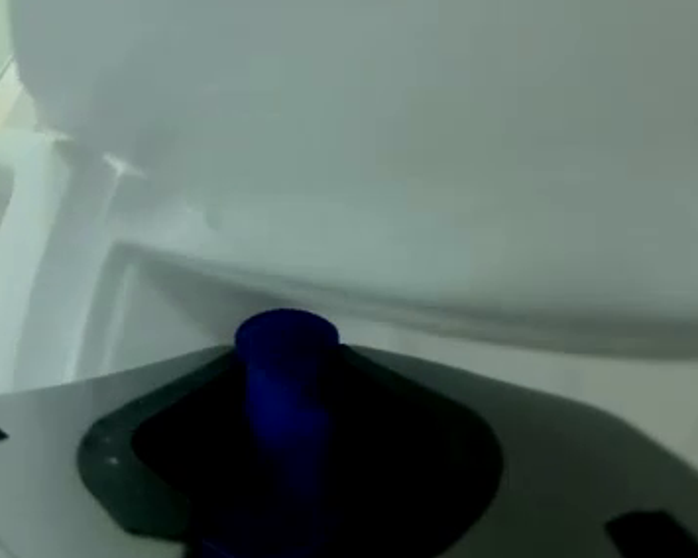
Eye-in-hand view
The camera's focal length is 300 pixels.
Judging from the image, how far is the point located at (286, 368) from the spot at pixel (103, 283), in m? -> 0.067 m
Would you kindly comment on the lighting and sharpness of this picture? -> The picture is dim and rather soft, with heavy shadows in the lower part.
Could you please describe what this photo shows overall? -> A deep blue, rounded cylindrical object rises from the bottom of the view, in front of a very dark shape with a greenish edge. Around and behind it are smooth, pale grey-white surfaces with soft curves and shadows. A small dark shape also shows near the lower right corner.
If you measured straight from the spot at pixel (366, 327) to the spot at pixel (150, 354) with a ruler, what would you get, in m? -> 0.093 m
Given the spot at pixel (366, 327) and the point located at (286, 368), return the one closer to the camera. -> the point located at (286, 368)
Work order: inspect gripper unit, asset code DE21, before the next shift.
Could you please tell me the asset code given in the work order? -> DE21
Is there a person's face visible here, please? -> No, there isn't.
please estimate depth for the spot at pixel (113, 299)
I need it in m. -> 0.075 m
